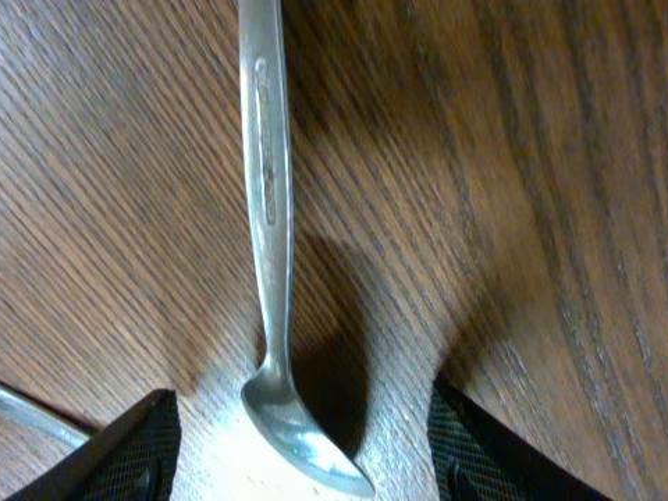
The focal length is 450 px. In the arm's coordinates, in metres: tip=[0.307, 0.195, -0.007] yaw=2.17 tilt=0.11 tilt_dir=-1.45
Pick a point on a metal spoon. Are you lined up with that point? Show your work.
Metal spoon: pixel (283, 419)
Going straight down, the gripper lands at: (303, 401)
Offset right in the picture ~ -0.005 m
Offset up in the picture ~ -0.006 m
Picture right, in the arm's axes = (cos(yaw), sin(yaw)) = (cos(2.17), sin(2.17)) = (-0.564, 0.826)
Picture up, in the arm's axes = (-sin(yaw), cos(yaw)) = (-0.826, -0.564)
Move = offset right * picture right + offset up * picture up = -0.005 * (-0.564, 0.826) + (-0.006) * (-0.826, -0.564) = (0.008, -0.001) m
New position = tip + move = (0.307, 0.195) + (0.008, -0.001) = (0.315, 0.194) m
Distance to move = sqrt(0.008**2 + (-0.001)**2) = 0.008 m
Lined up (within 0.02 m)? 0.008 < 0.02, so yes
